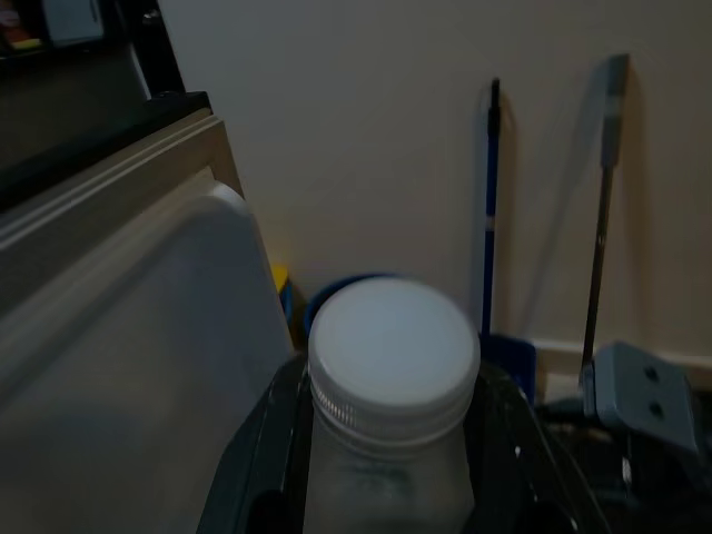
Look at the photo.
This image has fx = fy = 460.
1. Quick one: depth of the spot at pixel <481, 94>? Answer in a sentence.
The spot at pixel <481, 94> appears at a camera distance of 0.90 metres.
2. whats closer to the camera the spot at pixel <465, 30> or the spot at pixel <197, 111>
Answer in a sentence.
Comparing the spot at pixel <465, 30> with the spot at pixel <197, 111>, the nearer to the camera is the spot at pixel <197, 111>.
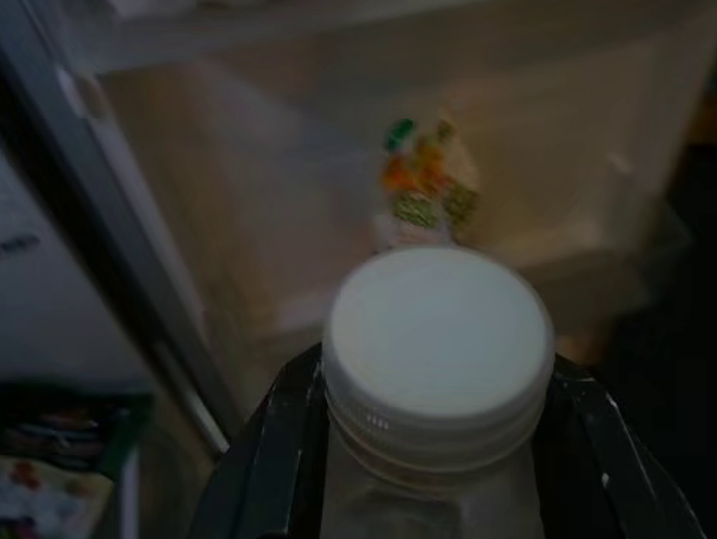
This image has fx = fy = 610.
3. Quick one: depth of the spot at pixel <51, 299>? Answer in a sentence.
The spot at pixel <51, 299> appears at a camera distance of 0.51 metres.
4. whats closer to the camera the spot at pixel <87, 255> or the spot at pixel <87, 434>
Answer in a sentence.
Comparing the spot at pixel <87, 255> with the spot at pixel <87, 434>, the nearer to the camera is the spot at pixel <87, 255>.
